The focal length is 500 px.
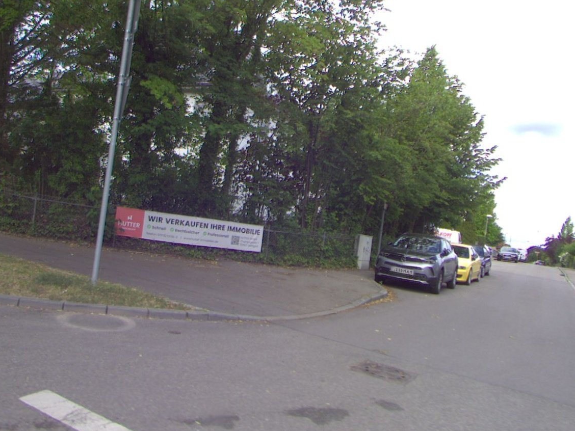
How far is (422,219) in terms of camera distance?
77.3 feet

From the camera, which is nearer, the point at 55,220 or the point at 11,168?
the point at 55,220

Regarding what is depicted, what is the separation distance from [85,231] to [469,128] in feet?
50.6

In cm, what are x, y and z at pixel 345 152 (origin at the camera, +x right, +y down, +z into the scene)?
(183, -193, 1600)

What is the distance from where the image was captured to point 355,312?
948cm

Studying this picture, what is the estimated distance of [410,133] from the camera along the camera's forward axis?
18549mm

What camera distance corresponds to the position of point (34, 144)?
1451 cm

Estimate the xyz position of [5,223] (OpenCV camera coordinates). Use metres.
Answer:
(-7.12, 0.19, 12.32)

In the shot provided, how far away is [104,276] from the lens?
843cm

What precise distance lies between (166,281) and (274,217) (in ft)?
20.2

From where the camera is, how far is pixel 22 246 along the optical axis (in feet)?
34.8

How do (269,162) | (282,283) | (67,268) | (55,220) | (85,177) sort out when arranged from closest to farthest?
(67,268) < (282,283) < (55,220) < (269,162) < (85,177)

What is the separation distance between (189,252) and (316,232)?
475cm

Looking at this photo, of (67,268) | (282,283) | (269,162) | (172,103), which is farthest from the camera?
(269,162)

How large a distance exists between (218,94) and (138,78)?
8.55 feet

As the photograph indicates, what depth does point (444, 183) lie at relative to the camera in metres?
20.8

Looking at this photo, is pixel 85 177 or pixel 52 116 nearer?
pixel 52 116

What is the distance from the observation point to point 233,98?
12.4 m

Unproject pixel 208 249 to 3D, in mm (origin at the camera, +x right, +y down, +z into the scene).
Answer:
(-2102, 881, 13235)

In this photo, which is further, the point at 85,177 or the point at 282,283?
the point at 85,177

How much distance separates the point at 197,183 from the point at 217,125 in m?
3.06

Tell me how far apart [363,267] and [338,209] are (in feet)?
6.76

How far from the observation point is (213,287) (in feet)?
30.2
